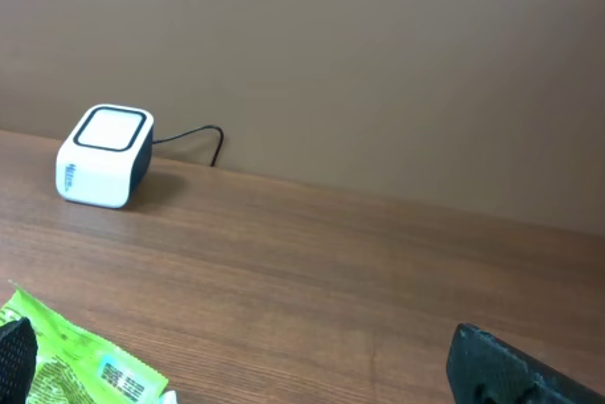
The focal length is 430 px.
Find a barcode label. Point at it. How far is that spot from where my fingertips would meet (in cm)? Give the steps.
Where the fingertips would meet: at (241, 343), depth ≈ 9.5 cm
Barcode label: at (127, 384), depth ≈ 26.2 cm
Ahead = object depth - fingertip depth = 26.2 - 9.5 = 16.7 cm
Right of the fingertips ≈ -7.0 cm
Down from the fingertips ≈ 8.7 cm
Straight-line distance = sqrt(ahead^2 + right^2 + down^2) = sqrt(16.7^2 + (-7.0)^2 + 8.7^2) = 20.1 cm
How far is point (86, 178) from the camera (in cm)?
48.7
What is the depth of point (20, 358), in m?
0.088
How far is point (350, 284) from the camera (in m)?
0.425
